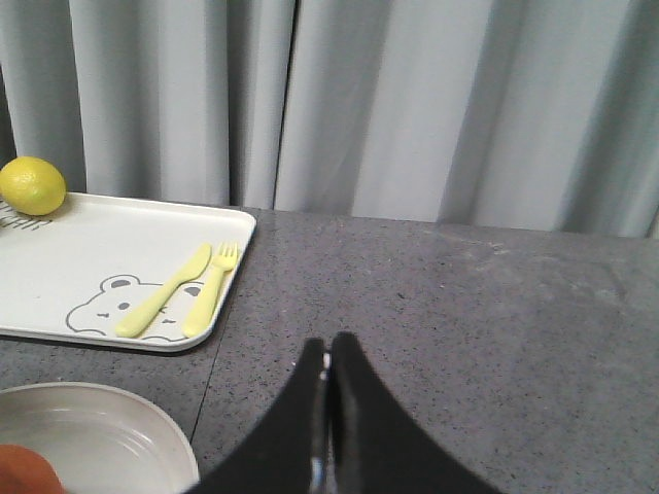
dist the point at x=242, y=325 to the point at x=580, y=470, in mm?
283
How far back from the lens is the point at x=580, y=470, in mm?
351
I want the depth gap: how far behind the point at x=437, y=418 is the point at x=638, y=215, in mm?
330
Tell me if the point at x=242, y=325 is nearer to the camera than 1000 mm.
Yes
